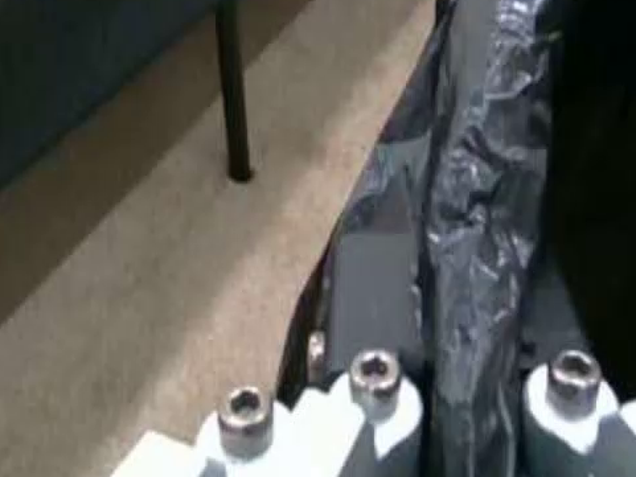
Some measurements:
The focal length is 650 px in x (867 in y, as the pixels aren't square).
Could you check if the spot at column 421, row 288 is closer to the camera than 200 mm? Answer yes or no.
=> yes
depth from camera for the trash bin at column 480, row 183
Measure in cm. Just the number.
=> 9.9
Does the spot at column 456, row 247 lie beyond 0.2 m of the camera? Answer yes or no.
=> no
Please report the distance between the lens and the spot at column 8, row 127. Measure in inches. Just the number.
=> 16.8
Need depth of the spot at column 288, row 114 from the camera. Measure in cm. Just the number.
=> 83.7
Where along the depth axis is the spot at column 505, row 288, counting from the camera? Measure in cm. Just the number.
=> 9.2
